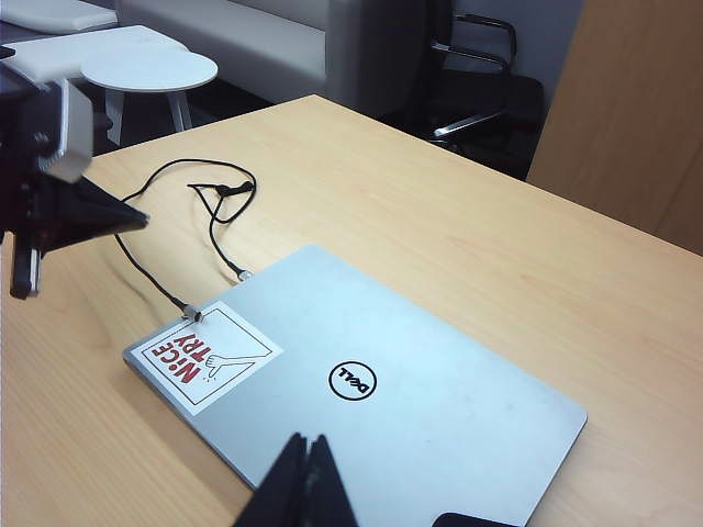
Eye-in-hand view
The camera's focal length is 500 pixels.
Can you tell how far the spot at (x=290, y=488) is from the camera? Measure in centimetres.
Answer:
8.2 cm.
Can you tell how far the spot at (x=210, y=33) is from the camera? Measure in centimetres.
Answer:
248.1 cm.
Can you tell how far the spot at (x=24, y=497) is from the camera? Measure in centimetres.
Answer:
33.9 cm.
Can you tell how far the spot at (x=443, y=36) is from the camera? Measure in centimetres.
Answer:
199.7 cm.
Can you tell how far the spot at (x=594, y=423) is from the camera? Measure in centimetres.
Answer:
42.9 cm.
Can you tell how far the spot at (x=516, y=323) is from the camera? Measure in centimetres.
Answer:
52.0 cm.
